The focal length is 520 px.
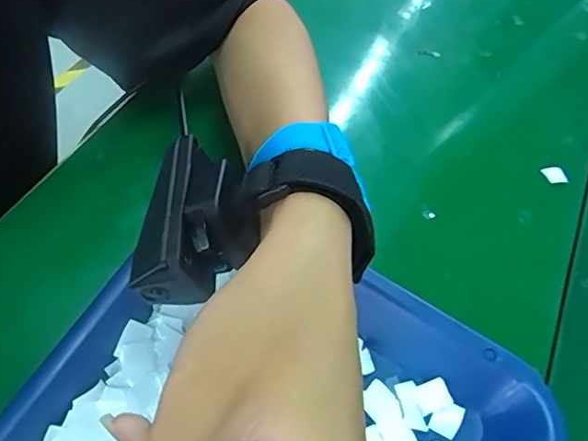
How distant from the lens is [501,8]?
56.2 centimetres

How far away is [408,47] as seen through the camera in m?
0.487

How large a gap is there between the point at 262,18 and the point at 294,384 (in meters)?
0.236

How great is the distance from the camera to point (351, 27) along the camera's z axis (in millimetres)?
496

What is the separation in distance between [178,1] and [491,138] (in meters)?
0.306

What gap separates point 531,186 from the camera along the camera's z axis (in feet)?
1.454

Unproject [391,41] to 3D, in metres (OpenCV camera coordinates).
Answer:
(0.090, -0.166, 0.486)

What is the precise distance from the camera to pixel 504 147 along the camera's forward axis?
46.0 cm

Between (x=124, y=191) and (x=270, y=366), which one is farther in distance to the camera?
(x=124, y=191)

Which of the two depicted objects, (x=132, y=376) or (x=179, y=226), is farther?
(x=132, y=376)

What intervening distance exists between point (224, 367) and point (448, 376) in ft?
0.688

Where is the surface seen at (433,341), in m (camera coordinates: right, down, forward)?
(0.081, 0.071, 0.321)

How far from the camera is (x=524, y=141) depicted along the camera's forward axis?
0.463 m

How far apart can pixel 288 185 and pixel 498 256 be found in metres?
0.260

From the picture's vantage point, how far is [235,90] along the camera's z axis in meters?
0.304

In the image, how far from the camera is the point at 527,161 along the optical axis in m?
0.451

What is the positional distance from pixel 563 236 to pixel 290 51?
0.883ft

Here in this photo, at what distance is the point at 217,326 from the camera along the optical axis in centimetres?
15.9

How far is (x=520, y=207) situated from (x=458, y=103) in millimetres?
113

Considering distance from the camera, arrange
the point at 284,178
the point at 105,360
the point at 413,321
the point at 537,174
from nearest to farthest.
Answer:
the point at 284,178, the point at 105,360, the point at 413,321, the point at 537,174

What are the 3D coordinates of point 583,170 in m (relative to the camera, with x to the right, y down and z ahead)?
(0.241, -0.042, 0.456)

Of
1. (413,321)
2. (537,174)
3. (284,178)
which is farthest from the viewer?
(537,174)
